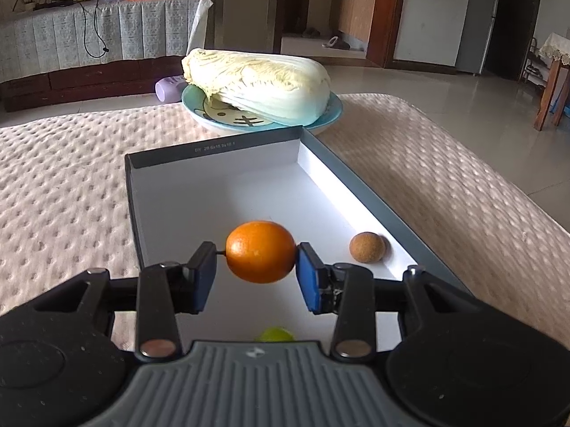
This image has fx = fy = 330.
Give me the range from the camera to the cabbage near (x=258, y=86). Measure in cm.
It's 36.9 cm away.

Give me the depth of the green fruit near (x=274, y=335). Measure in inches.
About 6.2 in from the camera.

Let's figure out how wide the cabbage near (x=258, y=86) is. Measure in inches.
roughly 2.9 in

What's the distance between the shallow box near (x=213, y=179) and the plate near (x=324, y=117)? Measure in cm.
approx 16.8 cm

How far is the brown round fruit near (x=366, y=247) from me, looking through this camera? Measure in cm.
22.0 cm or so.

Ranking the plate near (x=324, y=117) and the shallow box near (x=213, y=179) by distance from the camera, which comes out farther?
The plate is the farther one.

